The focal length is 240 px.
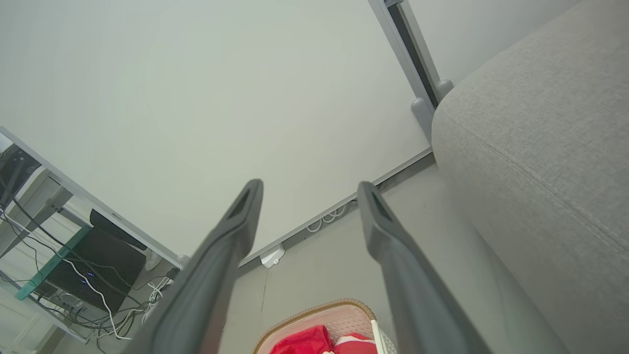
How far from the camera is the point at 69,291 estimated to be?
47.92 inches

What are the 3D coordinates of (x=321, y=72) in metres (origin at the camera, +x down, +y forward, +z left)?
(-0.258, 0.604, -0.023)

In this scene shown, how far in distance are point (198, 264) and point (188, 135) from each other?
681mm

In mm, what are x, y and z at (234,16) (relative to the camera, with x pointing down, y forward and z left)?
(-355, 530, 174)

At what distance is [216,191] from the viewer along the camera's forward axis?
2.478 ft

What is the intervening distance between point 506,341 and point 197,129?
80.5 centimetres

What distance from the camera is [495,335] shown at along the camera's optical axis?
15.80 inches

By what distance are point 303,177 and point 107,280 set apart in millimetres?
1572

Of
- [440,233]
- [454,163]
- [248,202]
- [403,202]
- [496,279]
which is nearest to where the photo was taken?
[248,202]

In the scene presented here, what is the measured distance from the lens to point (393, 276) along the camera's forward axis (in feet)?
0.22

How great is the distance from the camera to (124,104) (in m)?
0.60

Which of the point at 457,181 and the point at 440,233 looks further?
the point at 440,233

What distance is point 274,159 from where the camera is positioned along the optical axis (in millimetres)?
715

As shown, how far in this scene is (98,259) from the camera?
146.4 centimetres

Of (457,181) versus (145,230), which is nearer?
(457,181)

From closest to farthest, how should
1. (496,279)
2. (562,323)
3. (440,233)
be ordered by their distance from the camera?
1. (562,323)
2. (496,279)
3. (440,233)

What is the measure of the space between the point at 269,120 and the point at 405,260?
0.63m

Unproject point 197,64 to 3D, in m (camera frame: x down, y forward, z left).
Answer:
(-0.266, 0.572, 0.276)

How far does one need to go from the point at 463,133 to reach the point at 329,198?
51.7 centimetres

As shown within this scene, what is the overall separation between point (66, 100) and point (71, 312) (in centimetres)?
145.0

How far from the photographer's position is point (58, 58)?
0.54 m

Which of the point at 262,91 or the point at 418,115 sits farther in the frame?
the point at 418,115

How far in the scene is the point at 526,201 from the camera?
225 mm
